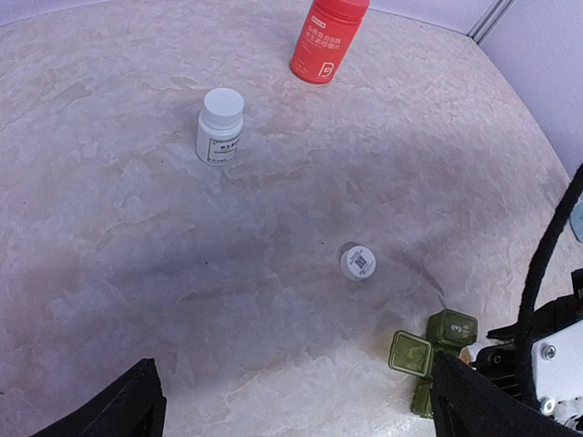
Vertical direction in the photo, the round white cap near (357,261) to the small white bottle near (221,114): up.
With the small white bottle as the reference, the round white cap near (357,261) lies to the right in the picture.
